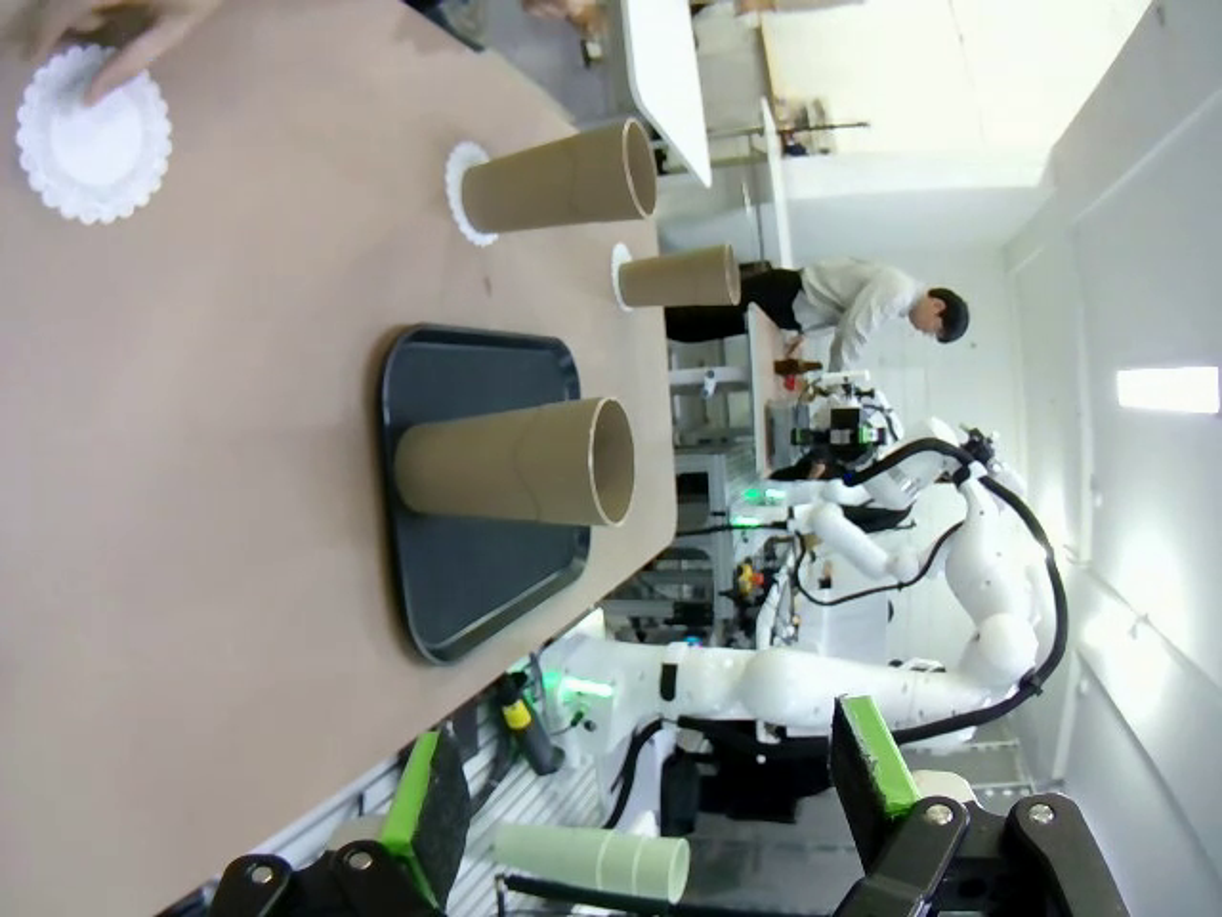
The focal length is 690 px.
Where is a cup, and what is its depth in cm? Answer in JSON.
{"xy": [554, 463], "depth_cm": 42.2}
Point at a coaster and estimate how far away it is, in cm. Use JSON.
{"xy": [96, 163], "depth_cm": 23.5}
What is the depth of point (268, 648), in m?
0.371
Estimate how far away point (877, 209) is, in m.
3.537
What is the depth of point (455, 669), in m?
0.562
